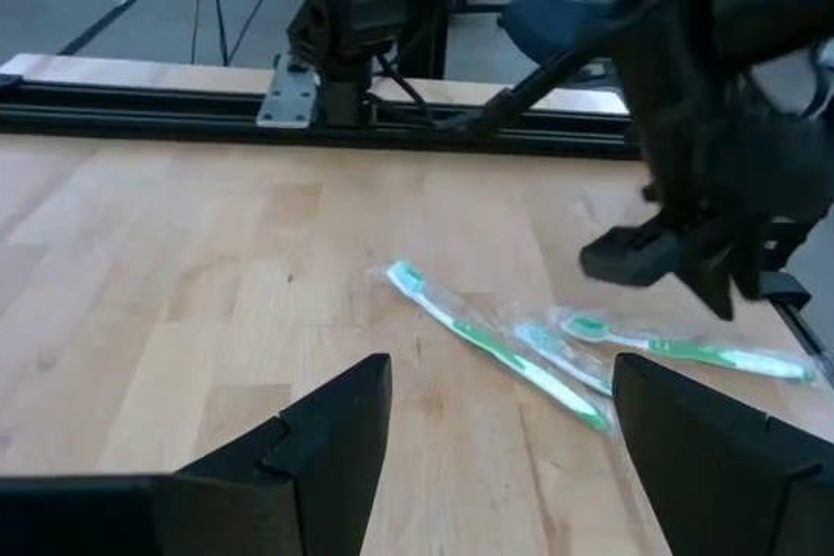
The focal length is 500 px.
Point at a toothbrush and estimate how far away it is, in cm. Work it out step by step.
Pixel: (590, 329)
Edges: (561, 323), (811, 377)
Apparent size = √((811 - 561)² + (377 - 323)²) = 256 px
Actual size ≈ 18.2 cm
Distance = focal length × actual size / apparent size = 500 × 18.2 / 256 = 35.5 cm
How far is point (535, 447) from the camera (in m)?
0.295
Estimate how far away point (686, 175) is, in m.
0.278
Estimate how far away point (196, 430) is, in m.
0.279
